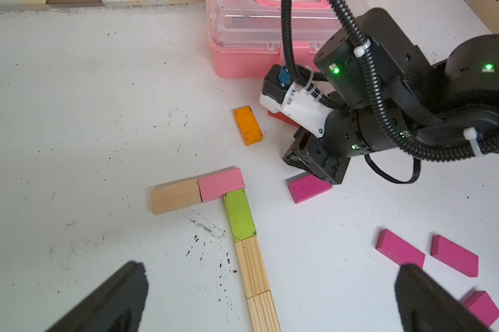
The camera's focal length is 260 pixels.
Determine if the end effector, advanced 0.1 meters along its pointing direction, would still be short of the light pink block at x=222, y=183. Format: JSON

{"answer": true}

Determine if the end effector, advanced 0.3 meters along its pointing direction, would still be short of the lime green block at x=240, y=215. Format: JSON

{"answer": false}

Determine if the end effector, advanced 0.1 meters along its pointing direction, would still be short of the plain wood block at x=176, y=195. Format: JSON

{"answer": true}

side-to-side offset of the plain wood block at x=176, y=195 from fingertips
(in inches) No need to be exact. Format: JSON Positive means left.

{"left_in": 5}

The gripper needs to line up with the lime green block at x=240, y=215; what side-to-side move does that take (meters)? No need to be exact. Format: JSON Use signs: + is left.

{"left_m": 0.04}

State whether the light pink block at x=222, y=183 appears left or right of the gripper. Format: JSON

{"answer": "left"}

